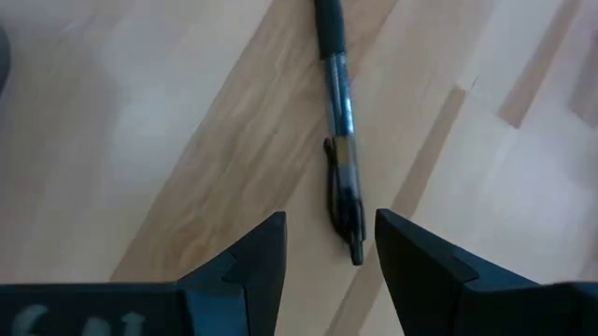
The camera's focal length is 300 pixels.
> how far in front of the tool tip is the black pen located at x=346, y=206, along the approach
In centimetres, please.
1.7cm
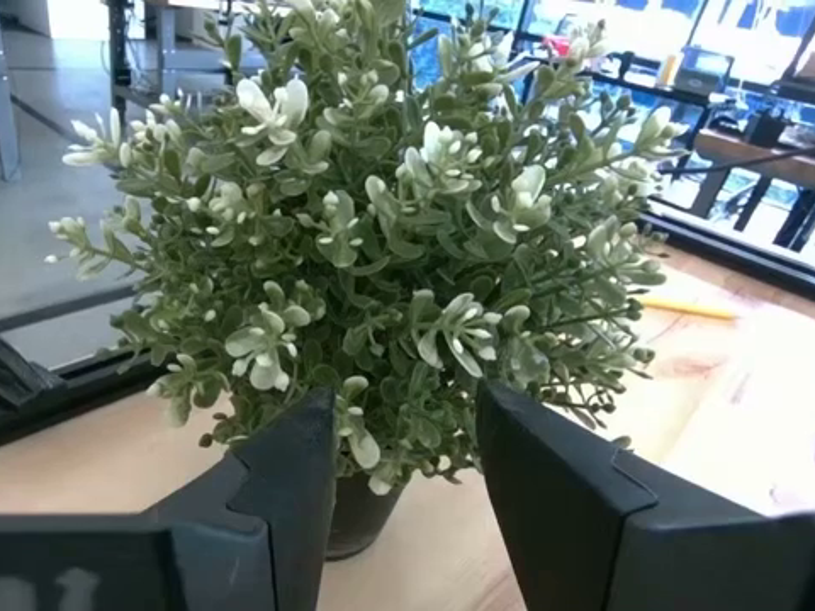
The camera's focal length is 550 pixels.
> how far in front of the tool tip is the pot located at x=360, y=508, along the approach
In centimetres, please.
9.0cm
